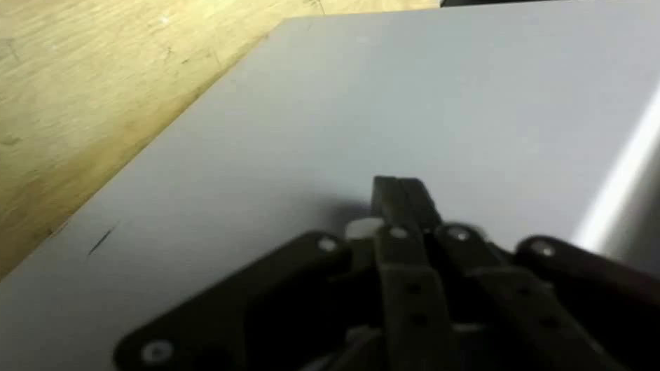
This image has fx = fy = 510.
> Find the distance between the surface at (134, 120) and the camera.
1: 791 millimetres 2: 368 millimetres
2
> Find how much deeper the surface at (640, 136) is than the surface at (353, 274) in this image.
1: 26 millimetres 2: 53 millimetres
2
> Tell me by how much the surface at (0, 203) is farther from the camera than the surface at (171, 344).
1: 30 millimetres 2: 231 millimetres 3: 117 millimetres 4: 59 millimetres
2
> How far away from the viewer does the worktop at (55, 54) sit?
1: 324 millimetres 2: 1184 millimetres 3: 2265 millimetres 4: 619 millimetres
1
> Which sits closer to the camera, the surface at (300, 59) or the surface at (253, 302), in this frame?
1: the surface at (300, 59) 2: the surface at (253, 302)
2
